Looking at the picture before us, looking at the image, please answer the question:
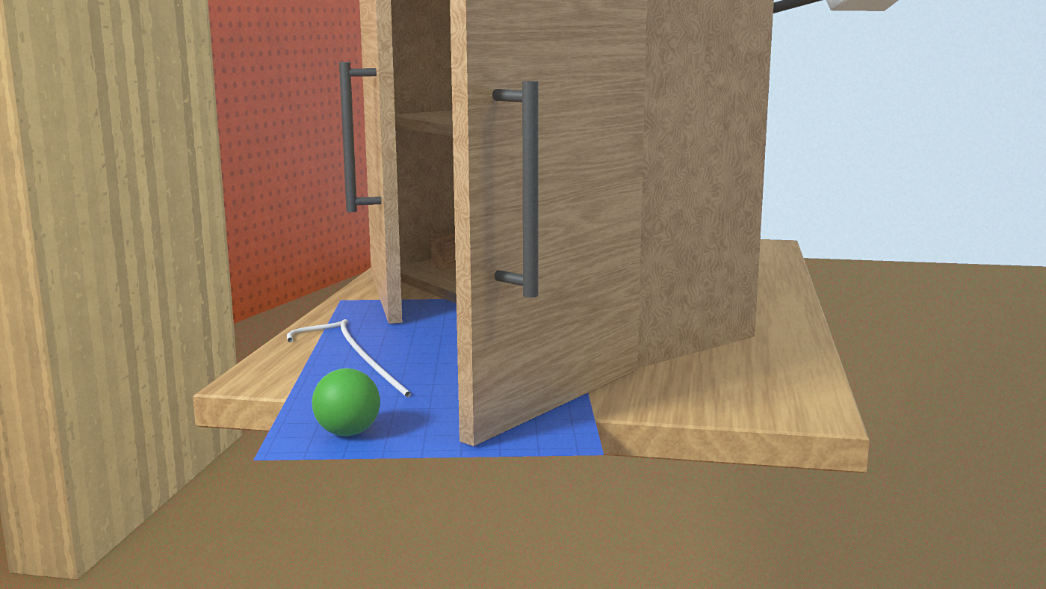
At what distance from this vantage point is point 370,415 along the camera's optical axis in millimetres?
758

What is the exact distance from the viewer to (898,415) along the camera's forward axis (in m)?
3.24

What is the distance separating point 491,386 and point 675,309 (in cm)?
24.8

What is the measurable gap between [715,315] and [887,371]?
9.538 feet

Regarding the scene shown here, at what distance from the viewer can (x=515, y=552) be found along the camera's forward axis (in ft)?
7.94

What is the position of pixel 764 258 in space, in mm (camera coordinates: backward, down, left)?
(-1336, -46, -313)

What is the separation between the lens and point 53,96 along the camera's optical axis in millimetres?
2147

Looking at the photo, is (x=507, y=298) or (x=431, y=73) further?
(x=431, y=73)

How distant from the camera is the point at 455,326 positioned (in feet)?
3.44

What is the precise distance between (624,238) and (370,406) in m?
0.26

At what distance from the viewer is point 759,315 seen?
108.2cm

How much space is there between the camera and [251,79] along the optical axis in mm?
4196

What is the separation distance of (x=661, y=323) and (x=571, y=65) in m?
0.27

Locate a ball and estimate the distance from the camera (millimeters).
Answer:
[346, 402], 746 millimeters

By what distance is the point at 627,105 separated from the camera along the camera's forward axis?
0.83 meters

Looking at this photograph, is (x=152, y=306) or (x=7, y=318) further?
(x=152, y=306)

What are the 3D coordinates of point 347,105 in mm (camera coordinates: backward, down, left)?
(-1008, -185, 171)

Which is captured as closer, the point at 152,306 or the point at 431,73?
the point at 431,73
